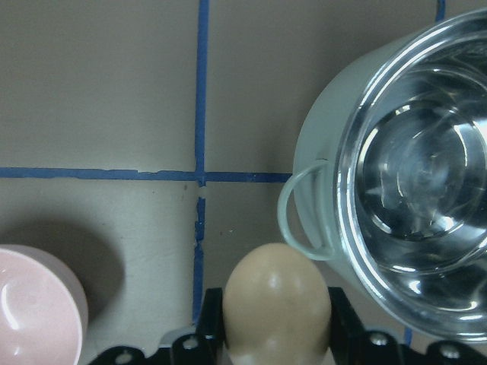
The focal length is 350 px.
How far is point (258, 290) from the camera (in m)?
0.130
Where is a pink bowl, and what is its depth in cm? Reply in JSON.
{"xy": [42, 299], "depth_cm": 35.3}
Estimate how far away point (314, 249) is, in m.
0.258
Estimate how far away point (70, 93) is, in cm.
34.3
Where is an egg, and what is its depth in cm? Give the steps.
Pixel: (276, 298)
Edge pixels: (223, 304), (330, 304)
Span in the image = 330 - 223 = 107 px
Physical span ≈ 4.1 cm
Depth = focal length × physical span / span in the image = 350 × 4.1 / 107 = 13.4 cm
